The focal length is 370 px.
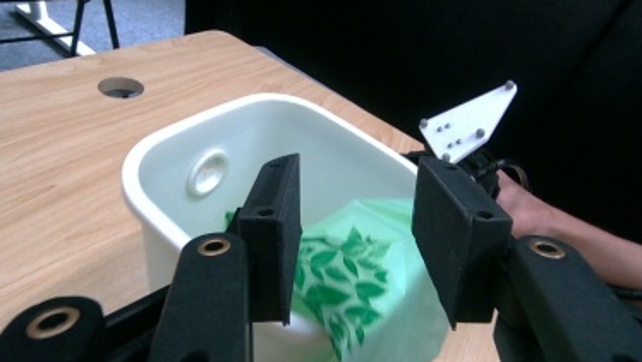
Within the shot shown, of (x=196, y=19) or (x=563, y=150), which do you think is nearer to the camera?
(x=563, y=150)

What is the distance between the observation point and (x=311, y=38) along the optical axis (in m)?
1.455

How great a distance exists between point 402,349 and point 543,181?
4.101 ft

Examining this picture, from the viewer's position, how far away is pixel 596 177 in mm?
1113

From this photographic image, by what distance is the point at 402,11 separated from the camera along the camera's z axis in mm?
1214

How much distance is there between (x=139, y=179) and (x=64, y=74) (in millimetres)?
379

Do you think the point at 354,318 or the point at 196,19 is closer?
the point at 354,318

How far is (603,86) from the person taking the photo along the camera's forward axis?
1.004 meters

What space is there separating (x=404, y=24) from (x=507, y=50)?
336mm

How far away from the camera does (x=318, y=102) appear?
0.548 meters

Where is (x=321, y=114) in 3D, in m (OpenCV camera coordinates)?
(0.001, -0.040, 0.220)

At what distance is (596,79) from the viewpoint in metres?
1.004

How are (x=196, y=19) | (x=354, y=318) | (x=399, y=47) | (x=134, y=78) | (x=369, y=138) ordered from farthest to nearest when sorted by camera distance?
1. (x=196, y=19)
2. (x=399, y=47)
3. (x=134, y=78)
4. (x=369, y=138)
5. (x=354, y=318)

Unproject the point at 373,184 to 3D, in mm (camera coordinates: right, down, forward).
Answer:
(31, 2, 219)

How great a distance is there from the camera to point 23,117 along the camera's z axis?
36.4 centimetres

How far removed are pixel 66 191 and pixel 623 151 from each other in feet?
4.288

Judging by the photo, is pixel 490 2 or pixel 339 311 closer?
pixel 339 311

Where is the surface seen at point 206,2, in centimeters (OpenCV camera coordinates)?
(-42.5, -66.6, 136.9)

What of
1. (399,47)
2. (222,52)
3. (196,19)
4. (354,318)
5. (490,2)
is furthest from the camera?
(196,19)

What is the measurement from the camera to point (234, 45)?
1.999ft

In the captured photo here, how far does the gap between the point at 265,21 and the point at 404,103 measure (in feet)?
2.268

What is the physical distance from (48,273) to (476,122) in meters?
0.337

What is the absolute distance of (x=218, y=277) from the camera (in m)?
0.064
